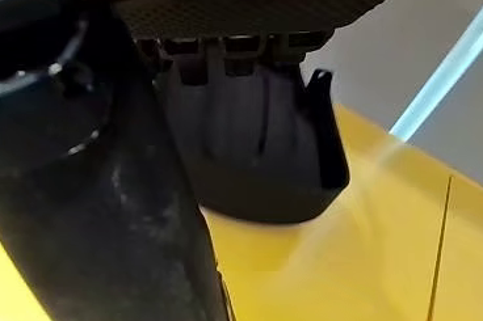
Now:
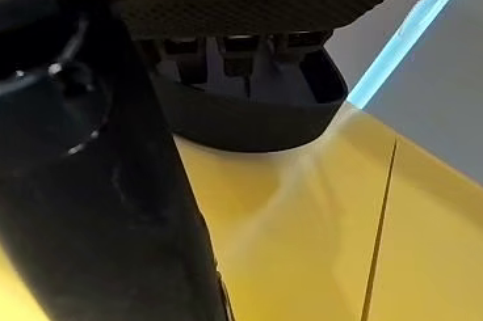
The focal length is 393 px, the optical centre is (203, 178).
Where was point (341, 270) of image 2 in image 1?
[401, 297]
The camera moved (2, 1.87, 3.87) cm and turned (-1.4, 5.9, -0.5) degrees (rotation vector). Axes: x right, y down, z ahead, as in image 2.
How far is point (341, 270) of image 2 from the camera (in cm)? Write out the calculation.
Match in image 1: (401, 297)
Lens distortion: small
Without the rotation = (401, 297) rotated by (1.4, -5.9, 0.5) degrees = (351, 283)
Disparity in y = 283 - 270 = 13 px
Pixels from centre = 283 - 178 = 105 px
Depth = (focal length · move down - pixels from centre · move ahead) / disparity = (393 · 1.87 - 105 · 3.87) / 13 = (734.91 - 406.35) / 13 = 328.56 / 13 = 25.3 cm
